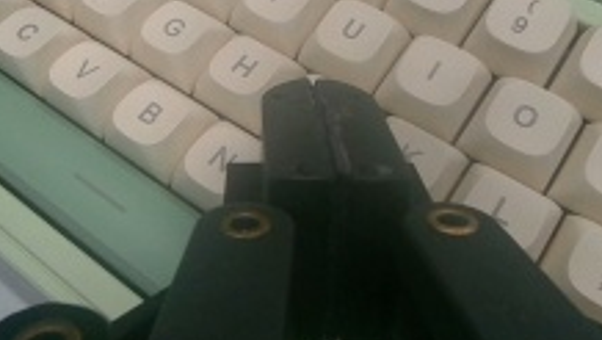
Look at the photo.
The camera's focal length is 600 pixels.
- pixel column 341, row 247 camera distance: 8cm
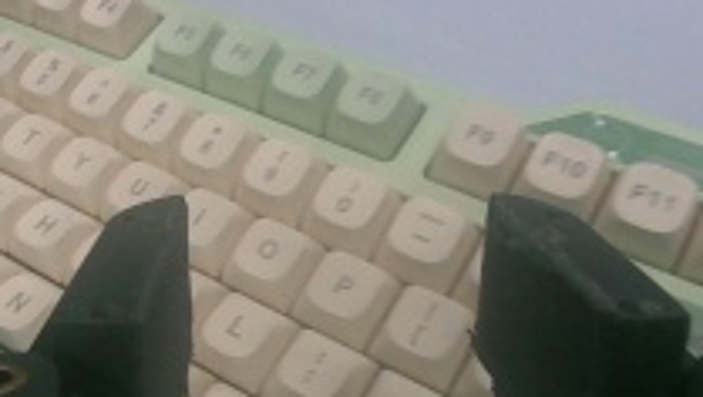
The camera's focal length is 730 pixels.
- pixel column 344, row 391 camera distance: 14cm
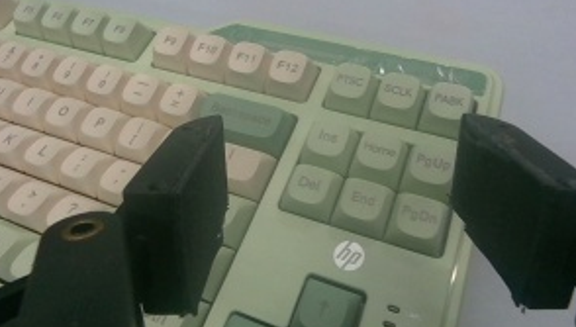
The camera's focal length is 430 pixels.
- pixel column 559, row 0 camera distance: 23cm
